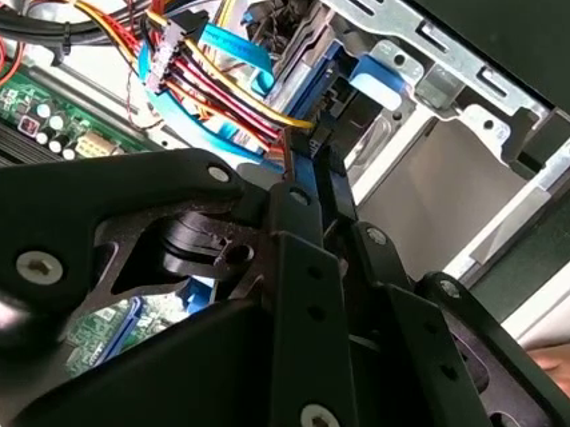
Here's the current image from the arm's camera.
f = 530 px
Between the spot at (106, 244) and the spot at (427, 11), the more distant from the lens is the spot at (427, 11).
Seen from the camera, the spot at (327, 218) lies at a depth of 135 mm.
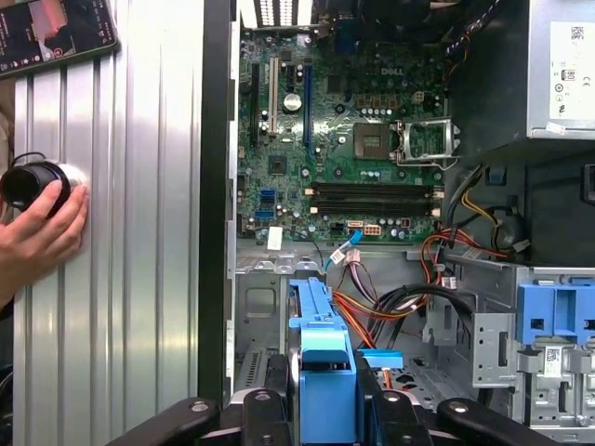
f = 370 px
Between the spot at (440, 391) and the spot at (403, 174), the more distant from the lens is the spot at (403, 174).
Seen from the camera, the spot at (153, 98) lies at a depth of 443 mm.
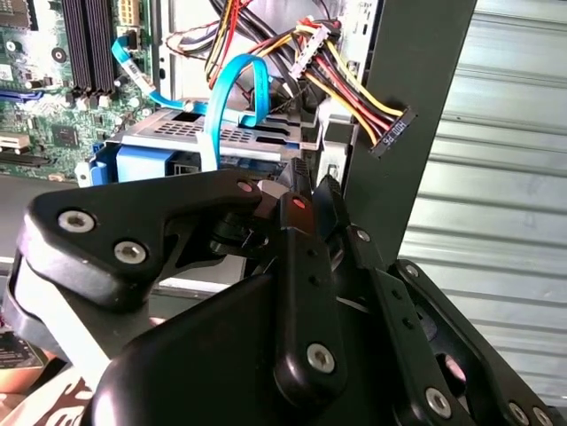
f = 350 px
Between the spot at (491, 42) and the spot at (75, 178), the more distant from the lens is the spot at (75, 178).
Seen from the camera, the spot at (363, 233) lies at a depth of 130 mm.
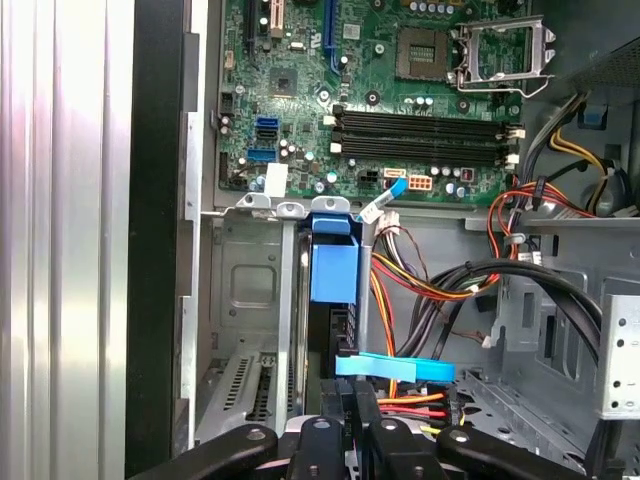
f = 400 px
Between the spot at (185, 58) and the spot at (513, 299), the more distant from the lens is the spot at (513, 299).
Seen from the camera, the spot at (35, 43) lies at a depth of 313 mm.
